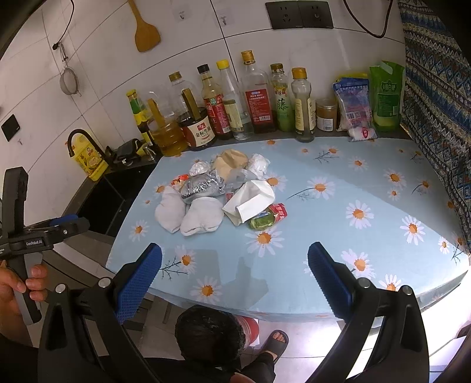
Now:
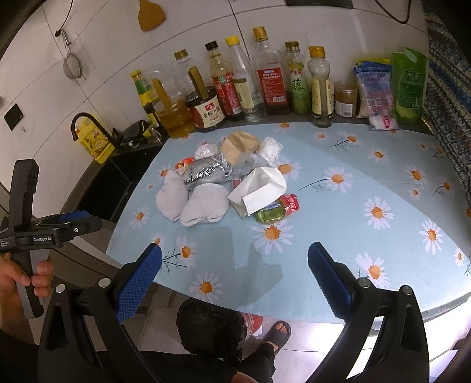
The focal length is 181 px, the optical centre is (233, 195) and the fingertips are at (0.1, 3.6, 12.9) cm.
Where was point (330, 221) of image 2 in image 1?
[316, 225]
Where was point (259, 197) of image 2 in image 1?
[251, 206]
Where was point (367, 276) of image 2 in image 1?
[354, 269]
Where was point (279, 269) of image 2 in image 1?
[273, 269]
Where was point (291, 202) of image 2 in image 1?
[279, 210]
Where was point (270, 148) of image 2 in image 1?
[259, 164]
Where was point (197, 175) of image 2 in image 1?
[194, 190]
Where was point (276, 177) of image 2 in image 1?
[265, 188]
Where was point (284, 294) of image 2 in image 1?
[278, 291]
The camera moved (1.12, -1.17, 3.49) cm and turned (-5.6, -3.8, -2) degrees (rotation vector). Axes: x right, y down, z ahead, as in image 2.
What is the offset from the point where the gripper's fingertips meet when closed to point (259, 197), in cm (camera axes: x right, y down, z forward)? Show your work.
Same point in image 1: (251, 206)
Lens distortion: small
With the camera's turn undone = (251, 206) rotated by (5.6, 3.8, 2) degrees = (263, 189)
Parallax in y = 189 - 197 = -8 px, too small to triangulate
Estimated depth ≈ 25.0 cm
Right of the camera = (x - centre x) * depth / focal length = (259 - 233) * 25.0 / 181 = 3.6 cm
Down from the camera = (y - centre y) * depth / focal length = (197 - 195) * 25.0 / 181 = 0.3 cm
From the fingertips = (right, down, depth) - fingertips = (3.6, 0.3, 25.0) - (0.1, 3.6, 12.9) = (3.5, -3.3, 12.1) cm
If I closed now, would that point be between the fingertips? no
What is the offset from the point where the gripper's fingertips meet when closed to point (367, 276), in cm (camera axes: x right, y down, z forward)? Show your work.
Same point in image 1: (354, 269)
Lens distortion: too large to triangulate
Estimated depth ≈ 18.2 cm
Right of the camera ≈ 18.8 cm
Down from the camera ≈ 11.3 cm
From the fingertips = (right, down, depth) - fingertips = (18.8, 11.3, 18.2) - (0.1, 3.6, 12.9) = (18.7, 7.7, 5.3) cm
If I closed now, would that point be between the fingertips? no
